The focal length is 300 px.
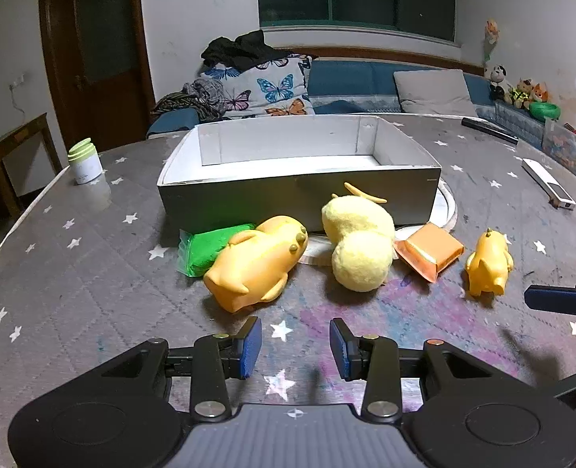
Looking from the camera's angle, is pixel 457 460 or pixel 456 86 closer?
pixel 457 460

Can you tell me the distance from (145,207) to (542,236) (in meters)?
0.529

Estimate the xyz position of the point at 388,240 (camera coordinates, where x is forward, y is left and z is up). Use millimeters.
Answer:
(226, -80, -5)

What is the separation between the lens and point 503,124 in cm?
178.0

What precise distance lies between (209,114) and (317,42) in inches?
53.07

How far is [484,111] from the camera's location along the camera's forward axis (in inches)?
73.43

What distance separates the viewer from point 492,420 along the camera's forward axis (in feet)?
0.143

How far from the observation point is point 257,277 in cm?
20.9

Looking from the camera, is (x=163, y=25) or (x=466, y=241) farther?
(x=163, y=25)

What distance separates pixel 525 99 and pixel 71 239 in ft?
8.964

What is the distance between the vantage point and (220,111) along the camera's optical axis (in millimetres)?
1511

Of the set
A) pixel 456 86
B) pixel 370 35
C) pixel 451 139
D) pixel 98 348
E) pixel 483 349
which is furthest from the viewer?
pixel 370 35

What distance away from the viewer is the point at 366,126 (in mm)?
422

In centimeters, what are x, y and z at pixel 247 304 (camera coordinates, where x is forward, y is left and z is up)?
(21.3, 3.0, -5.2)

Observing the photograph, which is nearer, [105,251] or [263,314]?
[263,314]

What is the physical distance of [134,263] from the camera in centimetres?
27.9

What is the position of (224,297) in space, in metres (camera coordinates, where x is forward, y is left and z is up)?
(0.204, 0.046, -0.045)

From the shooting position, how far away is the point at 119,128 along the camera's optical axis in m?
1.986

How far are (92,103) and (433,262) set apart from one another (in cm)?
256.5

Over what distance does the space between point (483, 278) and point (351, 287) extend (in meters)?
0.116

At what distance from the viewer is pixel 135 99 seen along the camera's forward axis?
188.6 centimetres

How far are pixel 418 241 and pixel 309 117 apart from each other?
0.849ft

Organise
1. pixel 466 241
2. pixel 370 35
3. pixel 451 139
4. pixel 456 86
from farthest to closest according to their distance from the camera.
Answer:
pixel 370 35, pixel 456 86, pixel 451 139, pixel 466 241
